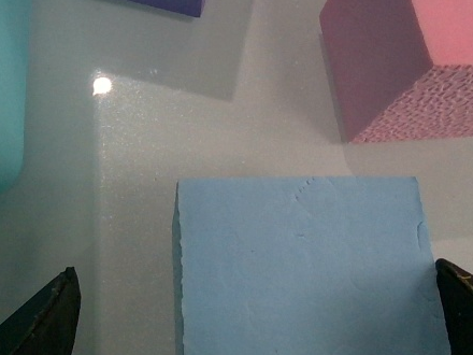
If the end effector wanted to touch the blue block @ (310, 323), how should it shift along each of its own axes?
1.4 centimetres to the right, 0.5 centimetres down and 1.3 centimetres back.
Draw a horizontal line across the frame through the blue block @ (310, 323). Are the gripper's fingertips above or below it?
Above.
